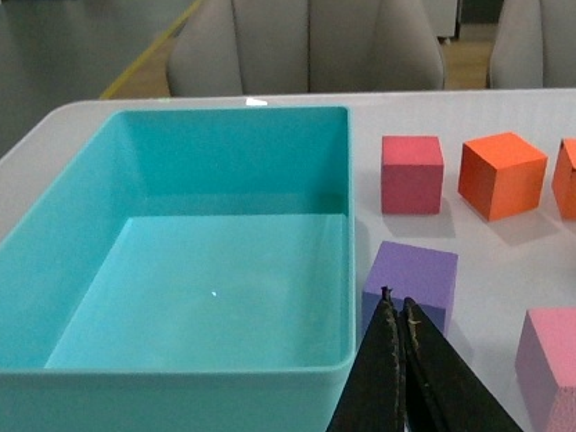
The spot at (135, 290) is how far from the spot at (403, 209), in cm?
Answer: About 26.5 centimeters.
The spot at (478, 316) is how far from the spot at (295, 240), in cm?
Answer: About 18.4 centimeters.
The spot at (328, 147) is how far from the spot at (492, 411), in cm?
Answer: About 49.5 centimeters.
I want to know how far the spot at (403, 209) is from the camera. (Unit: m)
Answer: About 0.554 meters.
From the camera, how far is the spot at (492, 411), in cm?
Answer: About 7.0 centimeters.
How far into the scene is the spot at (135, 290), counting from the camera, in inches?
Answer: About 19.5 inches.
